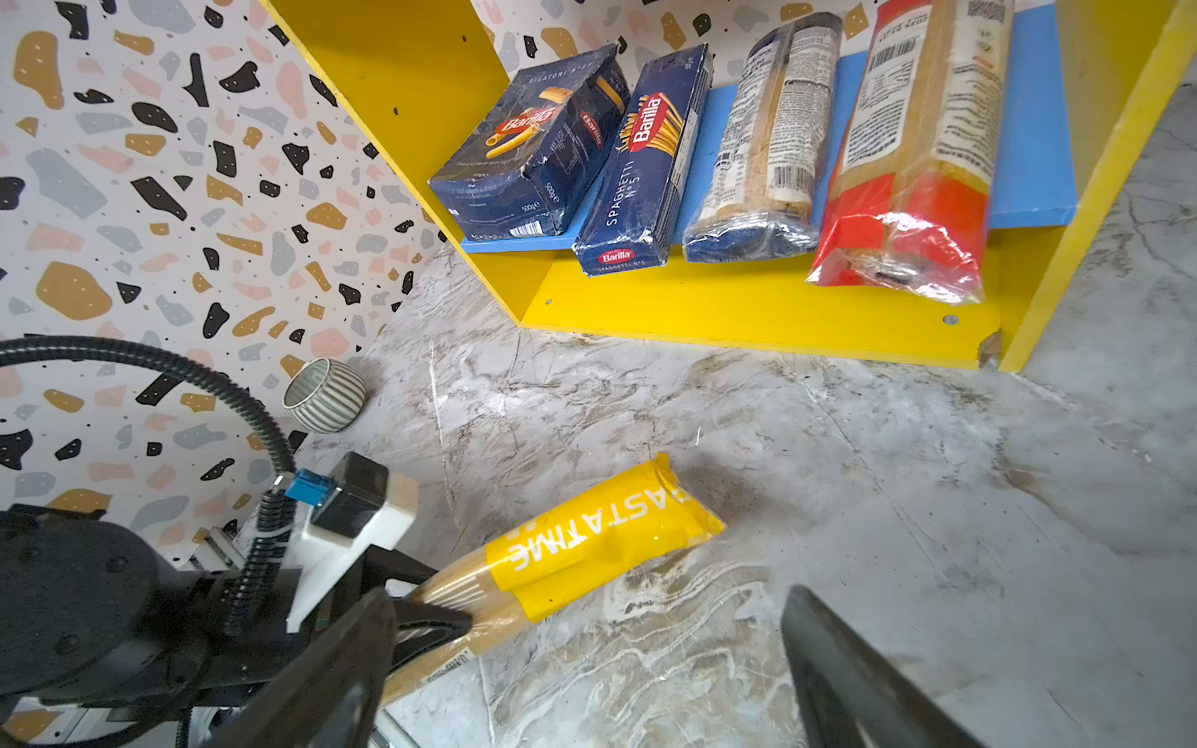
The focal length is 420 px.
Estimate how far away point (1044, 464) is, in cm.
27.4
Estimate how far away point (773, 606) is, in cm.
29.5
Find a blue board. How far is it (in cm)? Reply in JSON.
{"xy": [1037, 177], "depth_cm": 22.9}
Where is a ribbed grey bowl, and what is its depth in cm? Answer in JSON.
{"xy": [326, 391], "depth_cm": 59.3}
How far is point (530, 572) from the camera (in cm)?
28.0
